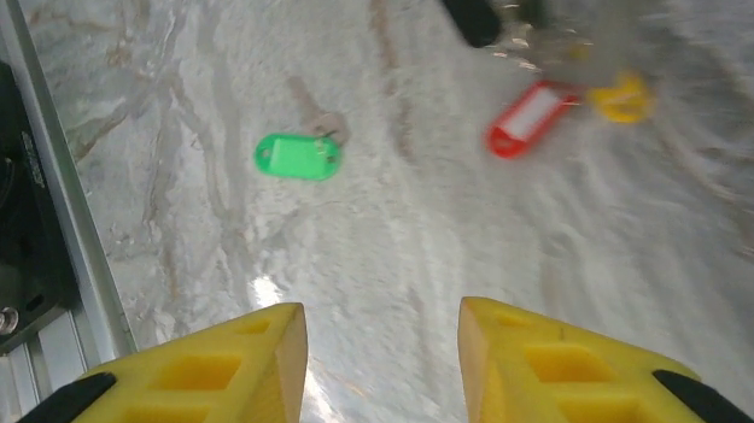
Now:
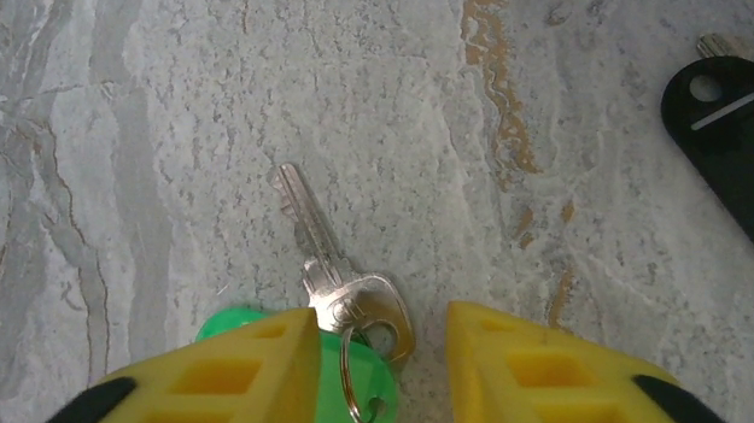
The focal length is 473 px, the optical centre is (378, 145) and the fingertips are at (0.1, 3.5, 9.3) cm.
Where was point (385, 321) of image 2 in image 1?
[336, 130]
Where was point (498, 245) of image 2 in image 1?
[380, 97]
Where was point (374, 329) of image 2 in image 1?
[332, 133]
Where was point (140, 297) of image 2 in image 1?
[228, 140]
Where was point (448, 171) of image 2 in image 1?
[361, 72]
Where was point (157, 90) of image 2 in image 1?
[231, 54]
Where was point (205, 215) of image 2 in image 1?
[257, 102]
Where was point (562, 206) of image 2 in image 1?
[405, 80]
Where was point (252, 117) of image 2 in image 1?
[276, 60]
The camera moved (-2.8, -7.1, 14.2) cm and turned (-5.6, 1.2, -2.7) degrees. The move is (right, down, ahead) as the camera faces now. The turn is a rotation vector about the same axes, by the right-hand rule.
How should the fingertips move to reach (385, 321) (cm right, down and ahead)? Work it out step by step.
In image 1: (336, 130)
Lens distortion: small
Corrected for the turn = (336, 130) rotated by (5.6, -1.2, 2.7) degrees = (327, 81)
Disparity in y = 81 - 321 = -240 px
Pixels from centre = 81 - 145 = -64 px
Depth = (focal length * move down - pixels from centre * move ahead) / disparity = (473 * (-7.1) - (-64) * 14.2) / (-240) = (-3358.3 - (-908.8)) / (-240) = -2449.5 / (-240) = 10.2 cm
Right of the camera = (x - centre x) * depth / focal length = (385 - 378) * 10.2 / 473 = 0.2 cm
Down from the camera = (y - centre y) * depth / focal length = (321 - 145) * 10.2 / 473 = 3.8 cm
From the fingertips = (right, down, depth) - fingertips = (0.2, 3.8, 10.2) - (0.1, 3.5, 9.3) = (0.1, 0.3, 0.9) cm
Would the fingertips close on that exact spot? maybe
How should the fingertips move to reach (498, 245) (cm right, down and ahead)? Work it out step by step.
In image 1: (380, 97)
Lens distortion: small
Corrected for the turn = (380, 97) rotated by (5.6, -1.2, 2.7) degrees = (373, 50)
Disparity in y = 50 - 245 = -195 px
Pixels from centre = 50 - 145 = -95 px
Depth = (focal length * move down - pixels from centre * move ahead) / disparity = (473 * (-7.1) - (-95) * 14.2) / (-195) = (-3358.3 - (-1349)) / (-195) = -2009.3 / (-195) = 10.3 cm
Right of the camera = (x - centre x) * depth / focal length = (498 - 378) * 10.3 / 473 = 2.6 cm
Down from the camera = (y - centre y) * depth / focal length = (245 - 145) * 10.3 / 473 = 2.2 cm
From the fingertips = (right, down, depth) - fingertips = (2.6, 2.2, 10.3) - (0.1, 3.5, 9.3) = (2.5, -1.3, 1.0) cm
Would the fingertips close on that exact spot? maybe
